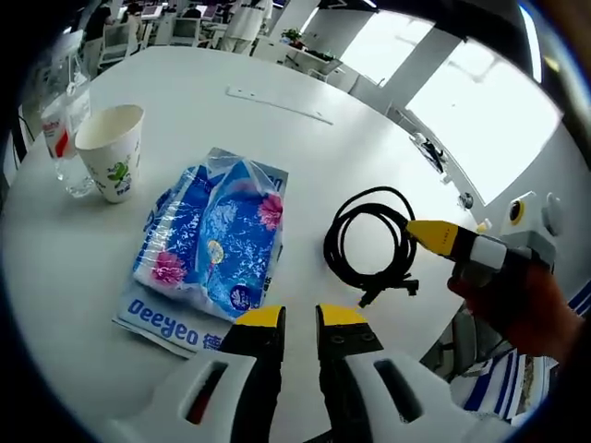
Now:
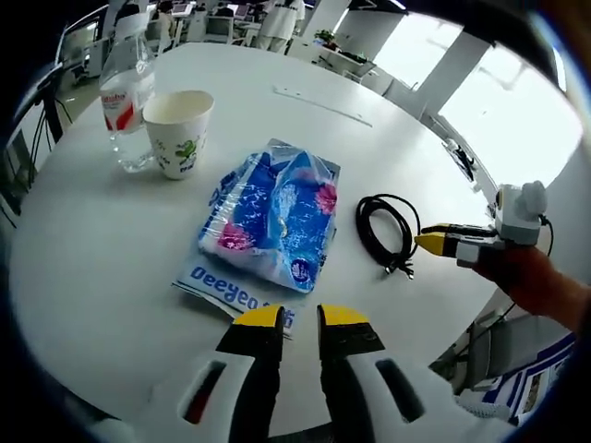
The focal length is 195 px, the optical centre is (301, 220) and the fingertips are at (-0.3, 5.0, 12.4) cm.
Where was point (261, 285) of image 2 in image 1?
[199, 316]
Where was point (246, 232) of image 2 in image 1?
[179, 258]
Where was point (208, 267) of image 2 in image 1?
[146, 299]
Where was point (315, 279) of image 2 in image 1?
[259, 305]
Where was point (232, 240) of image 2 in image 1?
[164, 270]
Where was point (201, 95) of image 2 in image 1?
[132, 109]
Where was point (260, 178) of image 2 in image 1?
[196, 195]
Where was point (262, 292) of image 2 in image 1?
[202, 322]
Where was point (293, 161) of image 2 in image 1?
[228, 174]
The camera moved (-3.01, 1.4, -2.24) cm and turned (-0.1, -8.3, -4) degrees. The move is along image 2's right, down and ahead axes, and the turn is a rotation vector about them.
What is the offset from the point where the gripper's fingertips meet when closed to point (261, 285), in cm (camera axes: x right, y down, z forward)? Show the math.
Match in image 1: (199, 316)
Lens distortion: too large to triangulate
Depth by eye: about 15.5 cm
Right of the camera: about -3.3 cm
Down from the camera: about 5.5 cm
Offset = (right, down, depth) - fingertips = (-3.3, 5.5, 15.5) - (-0.3, 5.0, 12.4) = (-3.0, 0.5, 3.1) cm
Between the fingers? no
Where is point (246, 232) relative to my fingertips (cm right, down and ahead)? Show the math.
Match in image 1: (179, 258)
Lens distortion: too large to triangulate
Depth by eye: about 16.1 cm
Right of the camera: about -4.7 cm
Down from the camera: about 1.0 cm
Offset = (right, down, depth) - fingertips = (-4.7, 1.0, 16.1) - (-0.3, 5.0, 12.4) = (-4.4, -4.0, 3.7) cm
Between the fingers? no
